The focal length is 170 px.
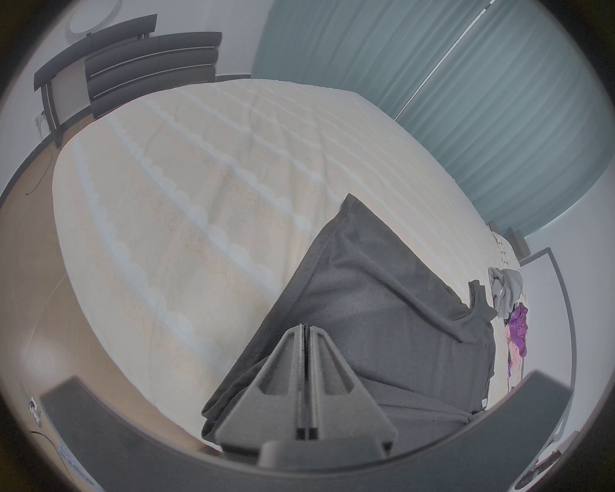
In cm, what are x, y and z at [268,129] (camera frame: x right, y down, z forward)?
(-6.6, -19.8, 24.4)

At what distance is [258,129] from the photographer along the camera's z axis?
23.5 cm

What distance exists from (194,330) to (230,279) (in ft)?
0.166

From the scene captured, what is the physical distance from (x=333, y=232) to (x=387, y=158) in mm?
349

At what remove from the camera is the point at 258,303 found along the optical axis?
133mm

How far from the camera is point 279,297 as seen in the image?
0.457ft

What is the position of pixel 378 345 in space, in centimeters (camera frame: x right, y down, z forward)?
(7.4, 10.3, 14.8)

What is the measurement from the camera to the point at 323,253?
173mm

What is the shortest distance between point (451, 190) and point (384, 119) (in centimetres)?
50.8

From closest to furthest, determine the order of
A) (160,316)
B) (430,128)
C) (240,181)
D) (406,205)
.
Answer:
(160,316) → (240,181) → (406,205) → (430,128)

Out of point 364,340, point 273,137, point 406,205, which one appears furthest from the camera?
point 406,205

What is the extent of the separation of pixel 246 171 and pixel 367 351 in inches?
9.49

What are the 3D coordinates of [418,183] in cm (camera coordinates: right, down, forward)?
(32.4, -18.4, 41.1)

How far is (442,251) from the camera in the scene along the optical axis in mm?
298

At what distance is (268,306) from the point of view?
5.33 inches

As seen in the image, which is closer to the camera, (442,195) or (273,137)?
(273,137)

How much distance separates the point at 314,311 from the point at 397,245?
0.156 metres

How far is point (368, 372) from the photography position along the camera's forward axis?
0.131 m

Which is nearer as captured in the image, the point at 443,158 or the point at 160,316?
the point at 160,316

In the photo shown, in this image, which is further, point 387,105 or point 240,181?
point 387,105

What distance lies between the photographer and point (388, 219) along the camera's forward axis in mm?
256

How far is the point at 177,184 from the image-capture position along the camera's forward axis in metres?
0.144

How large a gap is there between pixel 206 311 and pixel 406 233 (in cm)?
30.1
